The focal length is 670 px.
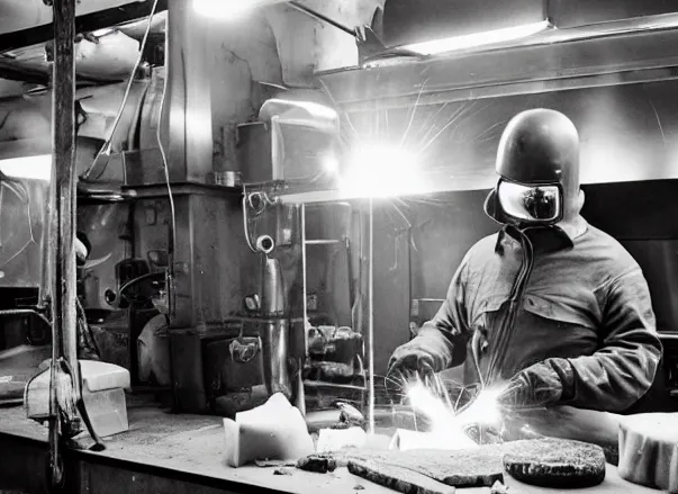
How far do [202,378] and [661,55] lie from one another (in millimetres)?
3222

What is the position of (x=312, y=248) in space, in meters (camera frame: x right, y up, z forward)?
(-0.19, -0.01, 4.77)

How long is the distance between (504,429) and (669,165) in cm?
178

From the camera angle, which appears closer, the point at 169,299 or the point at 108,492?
the point at 108,492

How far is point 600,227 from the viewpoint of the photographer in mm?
3843

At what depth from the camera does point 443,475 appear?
2.52 meters

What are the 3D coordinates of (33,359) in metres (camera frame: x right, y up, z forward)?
(-2.20, -0.81, 4.82)

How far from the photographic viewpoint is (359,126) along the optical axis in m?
5.03

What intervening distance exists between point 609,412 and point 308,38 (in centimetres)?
347

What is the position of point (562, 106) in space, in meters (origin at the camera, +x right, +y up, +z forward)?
(1.40, 0.88, 4.17)

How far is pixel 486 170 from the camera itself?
14.5ft

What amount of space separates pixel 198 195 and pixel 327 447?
1840 mm

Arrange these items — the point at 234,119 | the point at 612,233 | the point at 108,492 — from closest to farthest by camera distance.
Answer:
the point at 108,492 < the point at 612,233 < the point at 234,119

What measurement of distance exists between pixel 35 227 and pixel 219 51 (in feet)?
8.76

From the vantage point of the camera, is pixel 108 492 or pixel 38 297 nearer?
pixel 108 492

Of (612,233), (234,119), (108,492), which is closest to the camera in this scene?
(108,492)

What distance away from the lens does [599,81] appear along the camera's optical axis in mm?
3984

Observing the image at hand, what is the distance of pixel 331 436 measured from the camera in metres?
3.16

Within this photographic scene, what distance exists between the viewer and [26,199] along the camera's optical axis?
5821 mm

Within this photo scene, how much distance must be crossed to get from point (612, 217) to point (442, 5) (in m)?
1.54

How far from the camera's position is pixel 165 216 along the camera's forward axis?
14.0 ft

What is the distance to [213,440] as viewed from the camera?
3399mm

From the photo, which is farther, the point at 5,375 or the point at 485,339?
the point at 5,375
